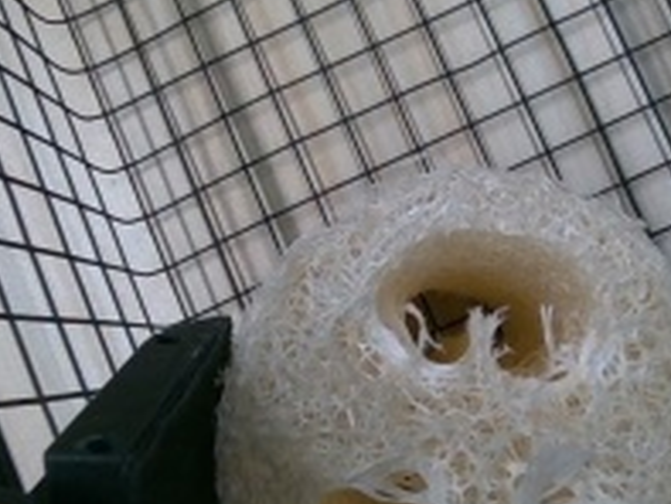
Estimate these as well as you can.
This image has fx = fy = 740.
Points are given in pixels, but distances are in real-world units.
**Tell me how far it is between point 226,423 and point 131,413.**
1.2 centimeters.

**Tell me how far it is between point 383,206 and point 325,134.
A. 9.5 centimeters B. 5.9 centimeters**
A

**Tell me how far it is between point 458,103 and point 182,355.
A. 10.7 centimeters B. 20.6 centimeters**
A

**How much distance separates the camera from point 458,103?
A. 17.1 centimeters B. 25.6 centimeters**
A

